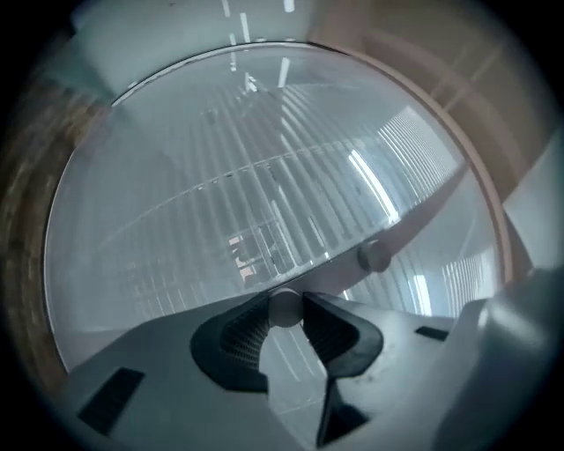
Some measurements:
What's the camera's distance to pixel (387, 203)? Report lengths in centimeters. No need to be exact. 15 cm
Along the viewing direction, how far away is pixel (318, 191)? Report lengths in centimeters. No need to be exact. 15 cm
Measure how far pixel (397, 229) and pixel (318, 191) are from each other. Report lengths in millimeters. 104 mm
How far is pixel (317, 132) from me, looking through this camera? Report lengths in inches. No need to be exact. 7 in
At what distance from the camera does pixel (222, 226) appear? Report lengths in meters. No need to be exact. 0.13 m
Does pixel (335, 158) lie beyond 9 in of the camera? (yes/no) no
